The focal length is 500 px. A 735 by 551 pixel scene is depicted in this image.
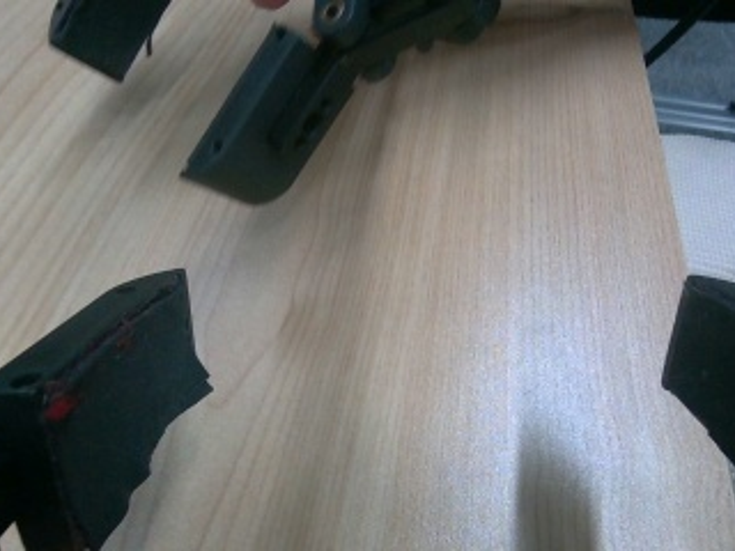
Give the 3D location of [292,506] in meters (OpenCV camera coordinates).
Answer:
(-0.017, 0.053, 0.115)

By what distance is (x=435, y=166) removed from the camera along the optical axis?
0.569 ft

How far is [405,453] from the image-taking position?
0.397 ft

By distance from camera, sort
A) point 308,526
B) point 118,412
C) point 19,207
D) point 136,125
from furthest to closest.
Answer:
point 136,125 > point 19,207 > point 308,526 > point 118,412

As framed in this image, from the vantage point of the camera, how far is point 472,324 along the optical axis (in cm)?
14.0

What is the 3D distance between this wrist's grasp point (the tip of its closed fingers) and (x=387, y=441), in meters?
0.04

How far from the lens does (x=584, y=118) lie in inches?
7.35

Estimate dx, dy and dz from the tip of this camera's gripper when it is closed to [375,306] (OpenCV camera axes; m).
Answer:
(-0.011, 0.001, 0.030)

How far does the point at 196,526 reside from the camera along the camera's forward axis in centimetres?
11.3

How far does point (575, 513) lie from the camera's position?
0.370 ft

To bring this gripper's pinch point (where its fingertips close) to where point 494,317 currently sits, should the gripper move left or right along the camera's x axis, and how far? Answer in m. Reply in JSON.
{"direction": "right", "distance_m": 0.023}

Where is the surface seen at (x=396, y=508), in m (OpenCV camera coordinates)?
(0.007, 0.054, 0.114)

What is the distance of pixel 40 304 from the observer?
146mm

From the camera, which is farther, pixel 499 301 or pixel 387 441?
pixel 499 301

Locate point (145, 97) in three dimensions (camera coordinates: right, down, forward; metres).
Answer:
(-0.086, -0.069, 0.196)

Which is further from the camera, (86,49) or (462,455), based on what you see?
(86,49)

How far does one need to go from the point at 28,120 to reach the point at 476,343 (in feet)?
0.60

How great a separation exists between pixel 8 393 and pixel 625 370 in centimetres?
13.3

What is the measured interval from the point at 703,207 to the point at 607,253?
0.08m

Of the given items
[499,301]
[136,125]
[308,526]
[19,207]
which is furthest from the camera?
[136,125]

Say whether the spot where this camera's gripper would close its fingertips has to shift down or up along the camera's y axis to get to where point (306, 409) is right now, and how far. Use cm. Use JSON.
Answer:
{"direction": "down", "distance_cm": 2.7}

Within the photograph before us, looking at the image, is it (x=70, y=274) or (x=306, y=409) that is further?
(x=70, y=274)

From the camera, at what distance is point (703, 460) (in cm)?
11.8

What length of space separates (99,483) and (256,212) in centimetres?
10.9

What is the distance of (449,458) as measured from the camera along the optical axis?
120 mm

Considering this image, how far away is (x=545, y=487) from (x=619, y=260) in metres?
0.07

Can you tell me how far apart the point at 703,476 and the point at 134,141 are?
0.20m
